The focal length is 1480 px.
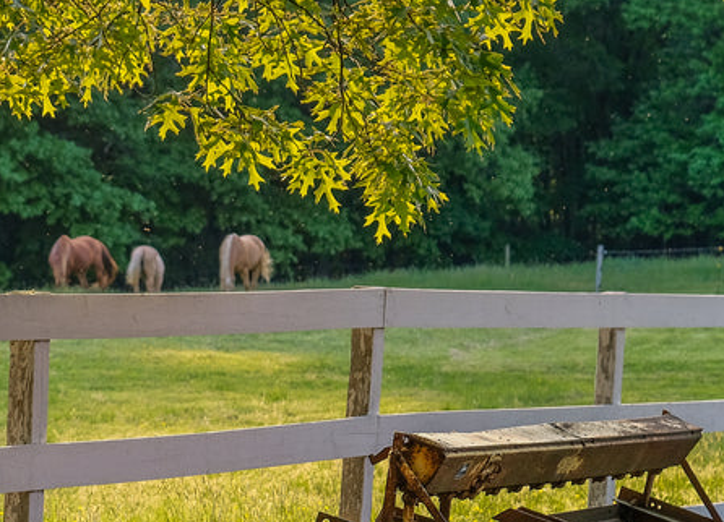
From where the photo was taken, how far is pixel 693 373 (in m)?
23.7

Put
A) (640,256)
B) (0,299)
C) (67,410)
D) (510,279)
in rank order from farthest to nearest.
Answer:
(640,256), (510,279), (67,410), (0,299)

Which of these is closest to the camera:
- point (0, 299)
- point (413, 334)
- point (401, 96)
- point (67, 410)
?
point (0, 299)

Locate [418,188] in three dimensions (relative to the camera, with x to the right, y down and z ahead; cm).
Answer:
(23, -30, 623)

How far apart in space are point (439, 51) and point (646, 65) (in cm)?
5680

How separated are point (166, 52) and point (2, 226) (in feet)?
134

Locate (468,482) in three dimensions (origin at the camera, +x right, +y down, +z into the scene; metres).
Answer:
(0.37, 0.77, 5.14)

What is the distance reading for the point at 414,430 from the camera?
7006 millimetres

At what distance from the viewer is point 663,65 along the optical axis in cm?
5964

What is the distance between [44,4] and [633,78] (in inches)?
2208

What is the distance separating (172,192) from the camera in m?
49.4

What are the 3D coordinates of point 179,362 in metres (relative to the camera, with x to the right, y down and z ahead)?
(-3.05, 1.69, 24.48)

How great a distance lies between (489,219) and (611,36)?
33.8 ft

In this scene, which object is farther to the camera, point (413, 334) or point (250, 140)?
point (413, 334)

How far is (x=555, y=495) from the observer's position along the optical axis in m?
9.59

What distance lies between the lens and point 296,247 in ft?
170

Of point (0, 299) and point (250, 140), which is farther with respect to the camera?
point (250, 140)

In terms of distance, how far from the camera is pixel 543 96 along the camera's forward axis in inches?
2289

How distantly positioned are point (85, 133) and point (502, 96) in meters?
43.7

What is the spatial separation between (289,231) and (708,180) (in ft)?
54.0

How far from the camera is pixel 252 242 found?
36.2 m

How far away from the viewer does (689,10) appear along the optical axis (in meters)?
57.1

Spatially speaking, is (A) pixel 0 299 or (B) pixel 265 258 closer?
(A) pixel 0 299
